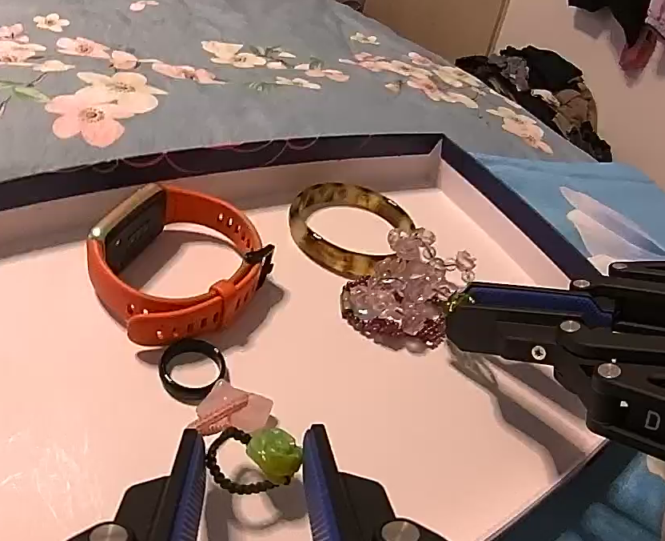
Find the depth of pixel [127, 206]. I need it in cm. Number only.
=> 17.4
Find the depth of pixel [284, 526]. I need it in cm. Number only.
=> 12.5
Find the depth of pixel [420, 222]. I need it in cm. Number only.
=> 26.0
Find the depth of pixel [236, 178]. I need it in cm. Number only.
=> 22.2
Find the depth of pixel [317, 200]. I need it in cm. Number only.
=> 24.6
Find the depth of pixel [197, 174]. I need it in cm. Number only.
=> 21.1
